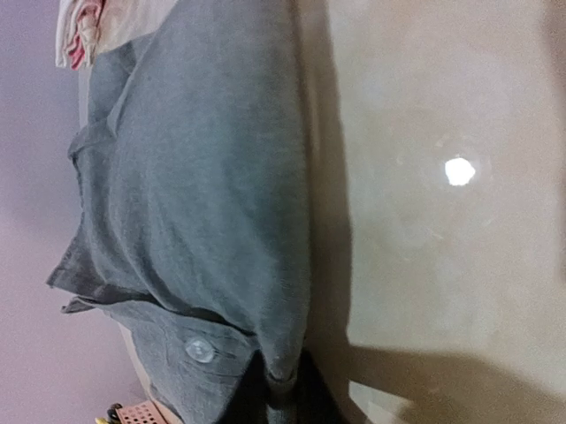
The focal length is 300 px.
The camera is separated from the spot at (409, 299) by sixty-two millimetres.
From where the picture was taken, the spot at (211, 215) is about ninety millimetres away.
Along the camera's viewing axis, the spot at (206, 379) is one hundred seven millimetres out.
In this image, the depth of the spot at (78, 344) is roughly five hundred ten millimetres.
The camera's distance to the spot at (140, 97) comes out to one hundred twenty-one millimetres.
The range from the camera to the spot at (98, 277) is one hundred sixty-one millimetres.
